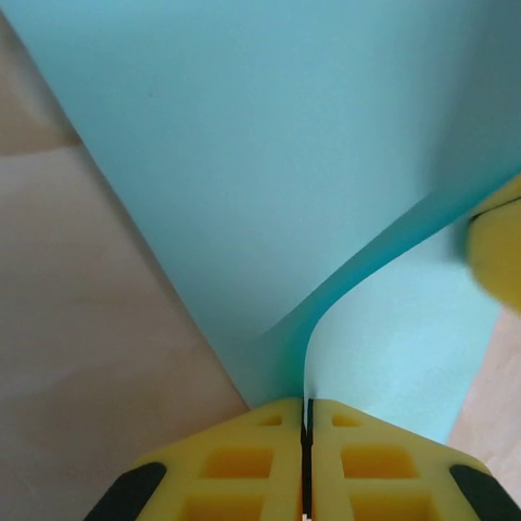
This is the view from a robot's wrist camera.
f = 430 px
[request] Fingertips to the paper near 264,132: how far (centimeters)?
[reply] Approx. 6 cm.
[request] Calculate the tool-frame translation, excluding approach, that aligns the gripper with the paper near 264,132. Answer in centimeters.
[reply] 1 cm to the left; 6 cm up.
